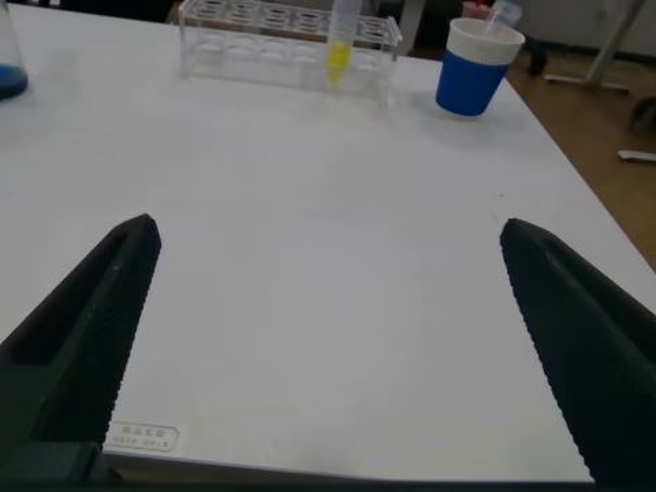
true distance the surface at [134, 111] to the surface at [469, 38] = 13.5 inches.
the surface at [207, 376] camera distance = 9.4 inches.
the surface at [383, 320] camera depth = 11.4 inches.
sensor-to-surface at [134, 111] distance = 16.9 inches.
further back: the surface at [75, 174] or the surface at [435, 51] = The surface at [435, 51].
